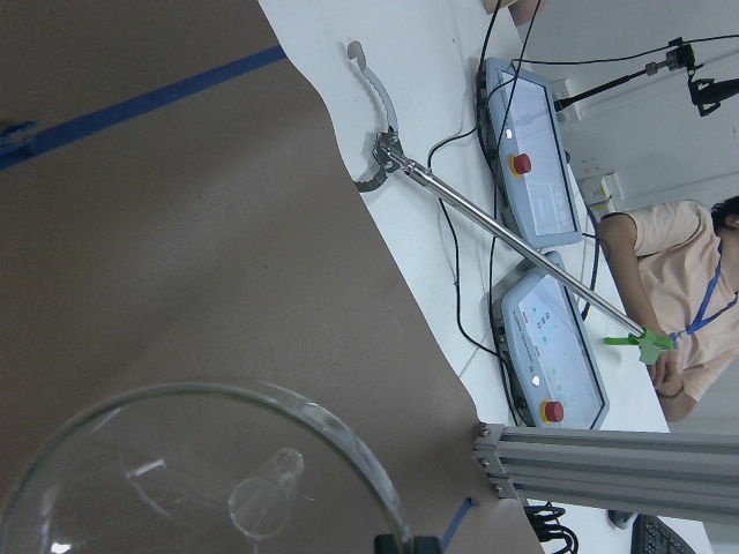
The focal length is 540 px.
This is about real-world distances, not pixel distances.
Operator: How far do you reckon the point at (456, 392) is from the point at (90, 326)? Reply in plain English.
Robot: 31.5 centimetres or so.
Operator: How far do you reckon the point at (601, 498) is from the point at (662, 511)? Reply in plain English.
Robot: 4.5 centimetres or so.
Operator: How far do you reckon the point at (554, 404) is from the point at (671, 301)? Reply in plain English.
Robot: 83.4 centimetres or so.
Operator: Tell me how far into the scene the point at (554, 404) sits, measured from the camera. Reply in plain English.
Robot: The point at (554, 404) sits about 73.4 centimetres away.
Operator: What's the range from the camera to the point at (601, 498)? Reply in plain English.
Robot: That's 43.2 centimetres.
Operator: distance from camera to the point at (671, 301)? Reply in plain English.
Robot: It's 137.5 centimetres away.
Operator: What's nearer the camera in this picture, the point at (456, 392) or the point at (662, 511)? Reply in plain English.
Robot: The point at (662, 511), I think.
Operator: Depth ordering question: the point at (716, 283) in front of the point at (90, 326) relative to the camera? (yes/no)
Robot: No.
